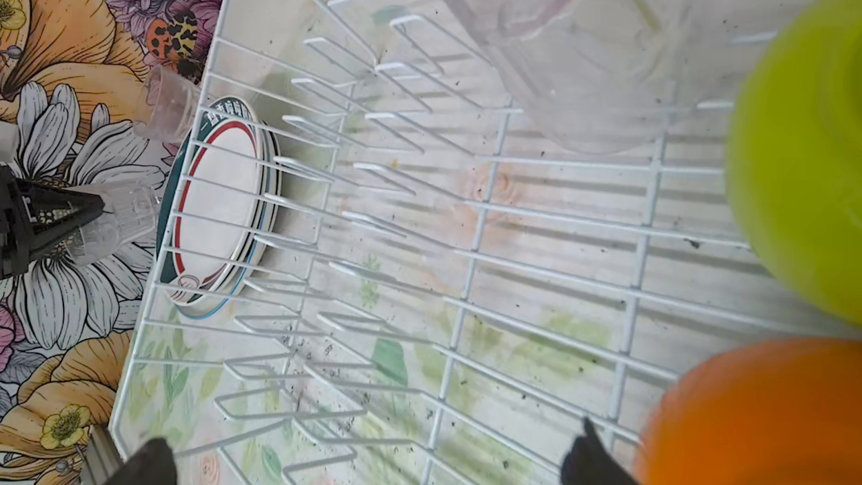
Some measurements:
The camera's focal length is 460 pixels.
- Does the orange bowl at pixel (835,462) appear on the left or right relative to the tool tip? Answer in JSON.
- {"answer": "right"}
- How far in the gripper's pointing direction does the orange bowl at pixel (835,462) lie beyond the fingertips, in metres? Answer in JSON.
- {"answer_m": 0.007}
